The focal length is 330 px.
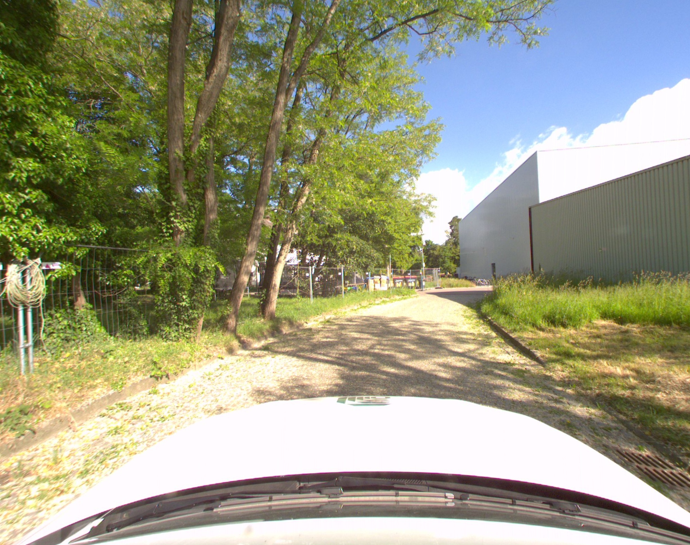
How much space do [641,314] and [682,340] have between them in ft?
5.79

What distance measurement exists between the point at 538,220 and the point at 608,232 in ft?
23.2

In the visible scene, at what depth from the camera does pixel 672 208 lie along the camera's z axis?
10.0 metres

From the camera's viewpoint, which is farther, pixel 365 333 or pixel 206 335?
pixel 365 333

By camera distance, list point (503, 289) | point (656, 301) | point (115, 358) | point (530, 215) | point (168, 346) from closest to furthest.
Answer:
point (115, 358), point (168, 346), point (656, 301), point (503, 289), point (530, 215)

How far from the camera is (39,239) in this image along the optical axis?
4273 mm

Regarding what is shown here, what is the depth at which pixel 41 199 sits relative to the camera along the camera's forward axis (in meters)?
4.15

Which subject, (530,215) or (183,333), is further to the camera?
(530,215)

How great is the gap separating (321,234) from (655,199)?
562 inches

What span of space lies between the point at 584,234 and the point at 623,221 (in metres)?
2.78

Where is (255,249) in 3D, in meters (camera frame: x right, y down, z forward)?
(-2.03, -0.53, 7.65)

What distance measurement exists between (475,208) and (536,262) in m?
47.6

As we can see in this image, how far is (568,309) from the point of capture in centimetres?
776

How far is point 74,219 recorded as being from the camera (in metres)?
5.17

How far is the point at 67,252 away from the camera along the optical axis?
16.0 feet

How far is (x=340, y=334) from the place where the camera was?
895 centimetres

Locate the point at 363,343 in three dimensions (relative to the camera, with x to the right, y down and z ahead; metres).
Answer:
(0.45, 1.61, 7.53)

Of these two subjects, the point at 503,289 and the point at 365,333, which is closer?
the point at 365,333

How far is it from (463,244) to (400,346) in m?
76.4

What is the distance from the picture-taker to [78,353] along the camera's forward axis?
5.60 m

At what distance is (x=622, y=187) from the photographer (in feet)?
40.2

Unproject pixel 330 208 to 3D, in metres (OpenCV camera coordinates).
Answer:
(-0.39, -1.87, 9.73)

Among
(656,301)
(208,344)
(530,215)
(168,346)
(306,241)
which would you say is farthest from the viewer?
(530,215)
